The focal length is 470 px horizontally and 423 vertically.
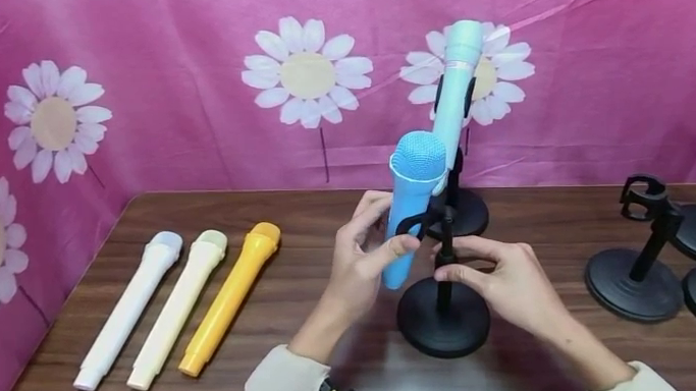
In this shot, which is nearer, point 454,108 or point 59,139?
point 454,108

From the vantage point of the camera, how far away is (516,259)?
18.23 inches

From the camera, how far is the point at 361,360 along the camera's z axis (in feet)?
1.947

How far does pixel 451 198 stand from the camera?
70.2cm

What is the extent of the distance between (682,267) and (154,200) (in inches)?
31.78

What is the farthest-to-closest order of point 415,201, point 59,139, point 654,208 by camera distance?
point 59,139 → point 654,208 → point 415,201

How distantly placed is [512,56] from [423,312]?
39.4 centimetres

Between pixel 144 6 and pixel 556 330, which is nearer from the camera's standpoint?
pixel 556 330

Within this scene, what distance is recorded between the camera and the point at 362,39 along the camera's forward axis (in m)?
0.620

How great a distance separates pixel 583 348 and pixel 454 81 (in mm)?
327

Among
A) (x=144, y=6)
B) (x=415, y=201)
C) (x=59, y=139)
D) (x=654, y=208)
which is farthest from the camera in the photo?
(x=59, y=139)

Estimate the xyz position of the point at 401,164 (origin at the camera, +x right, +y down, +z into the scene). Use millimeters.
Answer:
(45, -30, 397)

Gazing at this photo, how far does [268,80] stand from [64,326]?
1.489 ft

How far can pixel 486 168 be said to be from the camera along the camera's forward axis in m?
0.753

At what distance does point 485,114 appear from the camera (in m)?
0.689

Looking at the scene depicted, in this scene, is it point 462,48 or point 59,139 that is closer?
point 462,48

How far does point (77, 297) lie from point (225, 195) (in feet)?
0.883

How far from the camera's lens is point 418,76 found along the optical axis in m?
0.662

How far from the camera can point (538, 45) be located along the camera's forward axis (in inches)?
23.67

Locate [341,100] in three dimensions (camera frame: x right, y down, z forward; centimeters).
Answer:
(-1.0, -15.8, 68.7)

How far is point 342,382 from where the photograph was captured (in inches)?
22.70

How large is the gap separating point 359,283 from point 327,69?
35.0 cm

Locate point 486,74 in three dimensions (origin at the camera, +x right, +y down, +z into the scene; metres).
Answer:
(0.195, -0.188, 0.639)
